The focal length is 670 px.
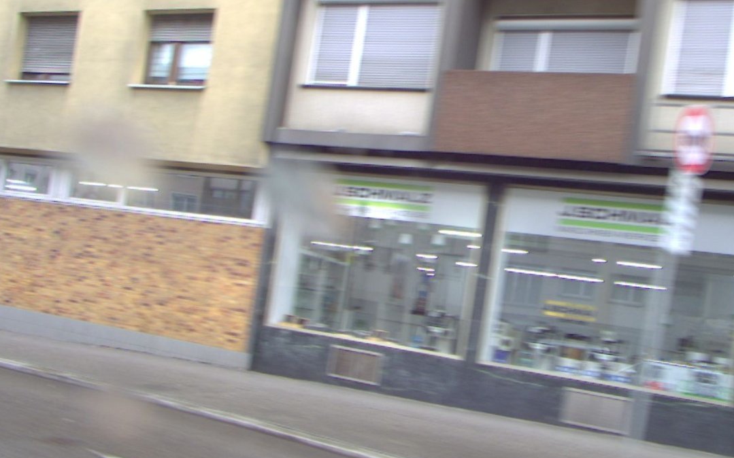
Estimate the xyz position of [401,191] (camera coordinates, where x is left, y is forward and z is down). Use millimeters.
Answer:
(-574, 11076, -572)

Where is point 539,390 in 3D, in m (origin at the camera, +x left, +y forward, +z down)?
(-2.53, 9.48, 2.27)

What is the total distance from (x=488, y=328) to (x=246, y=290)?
4.49 meters

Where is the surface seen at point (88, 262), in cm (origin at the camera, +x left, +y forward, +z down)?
(536, 1391, 68)

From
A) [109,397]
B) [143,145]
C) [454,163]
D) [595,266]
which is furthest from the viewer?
[595,266]

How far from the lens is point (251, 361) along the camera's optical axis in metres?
11.9

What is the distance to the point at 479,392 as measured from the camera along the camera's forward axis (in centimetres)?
983

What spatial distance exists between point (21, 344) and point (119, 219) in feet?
9.11

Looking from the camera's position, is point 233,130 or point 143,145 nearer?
point 233,130

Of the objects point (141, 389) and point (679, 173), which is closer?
point (679, 173)

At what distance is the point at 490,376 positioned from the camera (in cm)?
976

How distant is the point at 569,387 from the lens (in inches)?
363

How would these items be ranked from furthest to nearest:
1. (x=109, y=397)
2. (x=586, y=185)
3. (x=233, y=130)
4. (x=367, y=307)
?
(x=367, y=307), (x=233, y=130), (x=586, y=185), (x=109, y=397)

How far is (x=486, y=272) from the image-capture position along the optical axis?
1011 cm

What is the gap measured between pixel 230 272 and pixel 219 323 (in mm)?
903

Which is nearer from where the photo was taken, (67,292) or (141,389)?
(141,389)

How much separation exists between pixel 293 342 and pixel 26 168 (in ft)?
26.9

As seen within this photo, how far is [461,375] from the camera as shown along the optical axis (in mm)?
10016

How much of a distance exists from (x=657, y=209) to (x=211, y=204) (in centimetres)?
1117

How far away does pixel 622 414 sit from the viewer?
8.90 meters

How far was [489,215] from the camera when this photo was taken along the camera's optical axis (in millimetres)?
10259

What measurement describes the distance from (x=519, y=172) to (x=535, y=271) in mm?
9470

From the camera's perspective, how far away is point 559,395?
9.26 m
